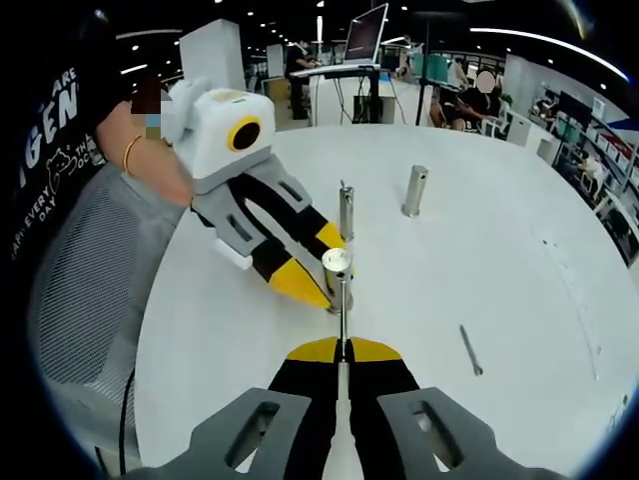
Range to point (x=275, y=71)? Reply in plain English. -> By my estimate, point (x=275, y=71) is 329.9 cm from the camera.
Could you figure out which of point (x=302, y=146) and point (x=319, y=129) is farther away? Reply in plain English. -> Of the pair point (x=302, y=146) and point (x=319, y=129), the one farther out is point (x=319, y=129).
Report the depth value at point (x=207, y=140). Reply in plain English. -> Looking through the camera, point (x=207, y=140) is about 10.1 cm away.
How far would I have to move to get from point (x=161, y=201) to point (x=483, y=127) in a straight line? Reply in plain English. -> The distance of point (x=161, y=201) from point (x=483, y=127) is about 249.7 cm.
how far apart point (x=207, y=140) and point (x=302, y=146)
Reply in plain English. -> A straight line from point (x=207, y=140) to point (x=302, y=146) would be 35.6 cm long.
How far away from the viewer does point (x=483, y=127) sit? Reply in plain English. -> The depth of point (x=483, y=127) is 151.9 cm.
